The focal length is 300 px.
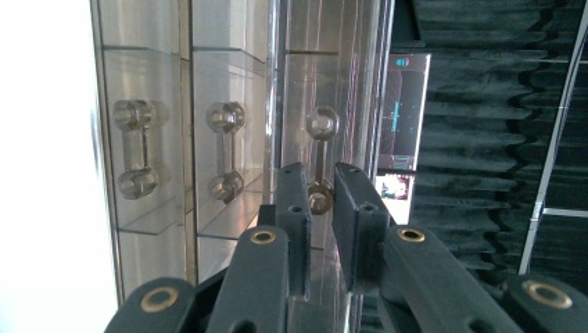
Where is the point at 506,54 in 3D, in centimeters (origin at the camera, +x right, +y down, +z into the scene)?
(117.1, -61.6, 163.1)

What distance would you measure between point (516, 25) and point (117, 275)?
6.926 feet

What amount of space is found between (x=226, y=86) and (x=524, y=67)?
2070 mm

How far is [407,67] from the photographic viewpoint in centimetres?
139.7

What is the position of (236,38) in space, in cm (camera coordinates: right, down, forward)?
(-1.9, -4.3, 10.0)

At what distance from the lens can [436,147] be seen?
1776 millimetres

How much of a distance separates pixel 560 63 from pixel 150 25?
7.168ft

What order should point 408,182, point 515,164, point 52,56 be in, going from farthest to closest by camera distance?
point 515,164, point 408,182, point 52,56

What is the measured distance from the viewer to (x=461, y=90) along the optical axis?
1693mm

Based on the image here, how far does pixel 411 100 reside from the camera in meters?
1.430

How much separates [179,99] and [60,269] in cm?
7.3

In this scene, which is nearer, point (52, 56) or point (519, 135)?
point (52, 56)

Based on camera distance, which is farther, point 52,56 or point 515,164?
point 515,164

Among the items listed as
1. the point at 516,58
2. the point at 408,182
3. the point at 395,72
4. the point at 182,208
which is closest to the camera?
the point at 182,208

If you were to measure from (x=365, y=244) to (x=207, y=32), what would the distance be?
85 mm

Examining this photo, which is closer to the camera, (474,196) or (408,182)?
(408,182)

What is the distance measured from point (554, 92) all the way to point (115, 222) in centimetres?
218.5

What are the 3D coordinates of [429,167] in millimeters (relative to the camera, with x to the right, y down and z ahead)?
(822, -2, 1805)

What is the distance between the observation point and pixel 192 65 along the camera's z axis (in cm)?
10.5

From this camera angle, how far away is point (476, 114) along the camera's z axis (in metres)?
1.710

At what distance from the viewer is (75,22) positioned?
0.332 ft

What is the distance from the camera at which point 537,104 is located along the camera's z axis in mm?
1660

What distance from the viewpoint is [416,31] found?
136.9 cm
